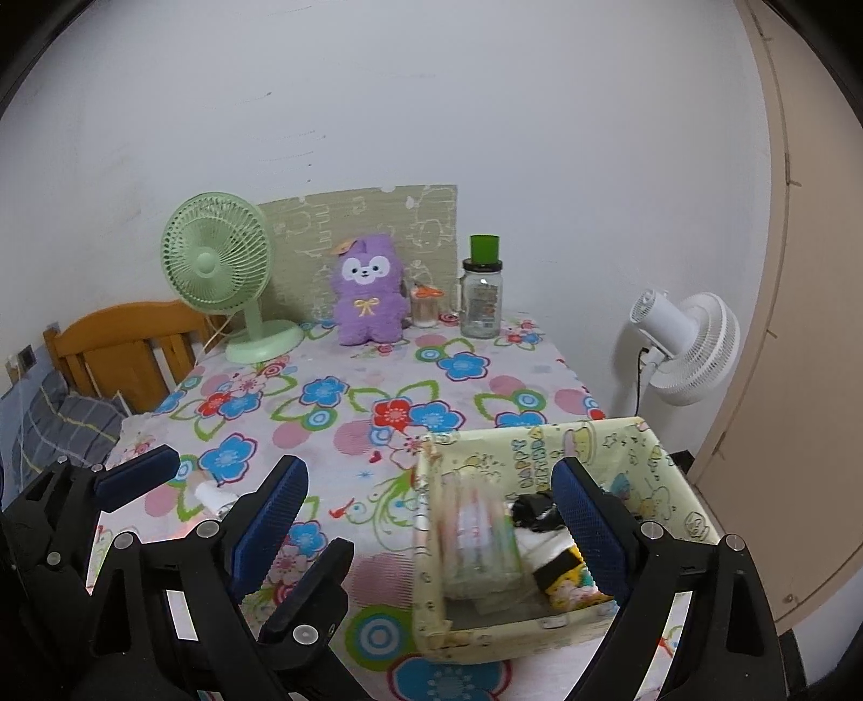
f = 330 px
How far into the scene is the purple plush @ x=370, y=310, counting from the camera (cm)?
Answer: Around 58.6 cm.
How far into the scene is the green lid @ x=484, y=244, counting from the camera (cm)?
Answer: Around 53.9 cm.
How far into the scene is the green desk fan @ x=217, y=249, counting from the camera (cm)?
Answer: Around 41.7 cm.
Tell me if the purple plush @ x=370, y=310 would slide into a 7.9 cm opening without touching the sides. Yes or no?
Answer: No.
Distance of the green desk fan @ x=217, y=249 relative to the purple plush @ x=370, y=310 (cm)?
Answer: Around 29.2 cm.
